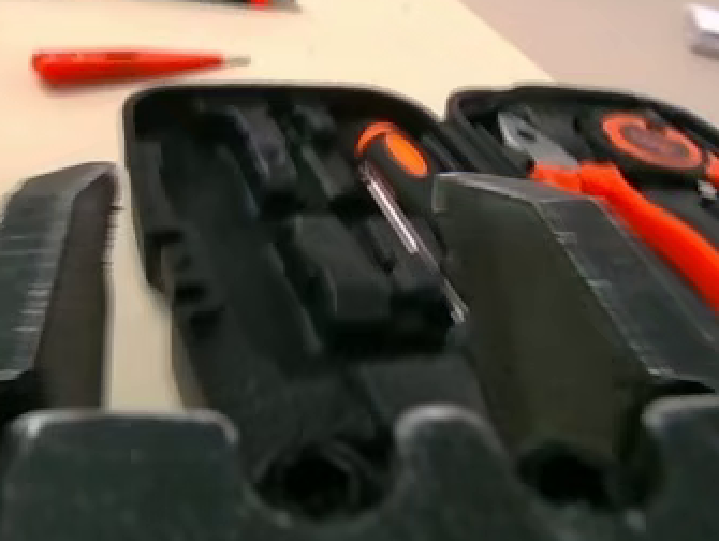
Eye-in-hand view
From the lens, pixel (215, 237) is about 0.295 meters away.
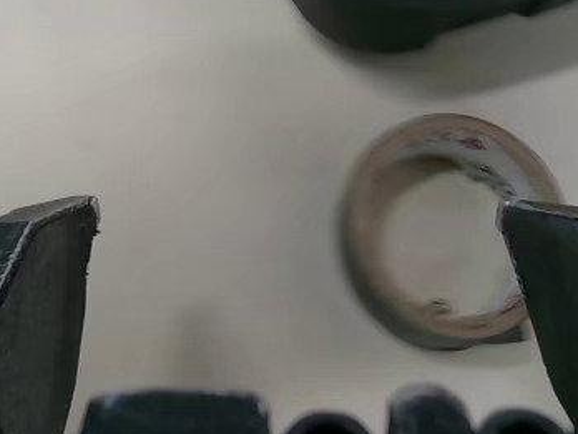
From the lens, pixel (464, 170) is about 0.158 meters away.
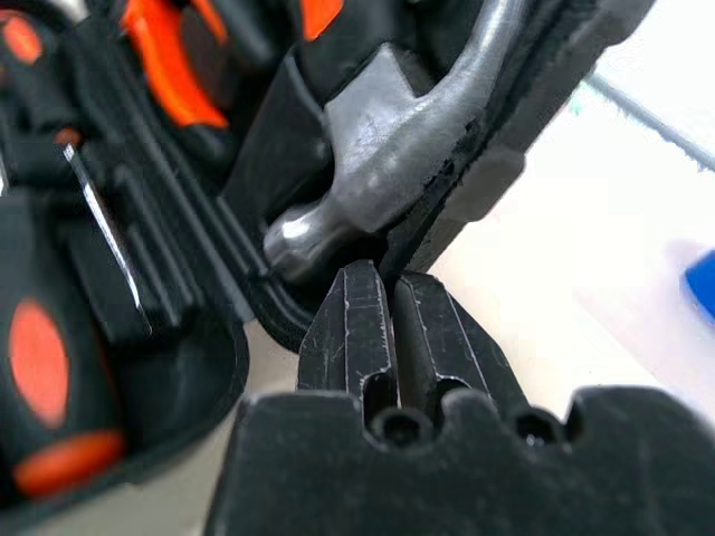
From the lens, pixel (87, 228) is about 0.147 meters away.
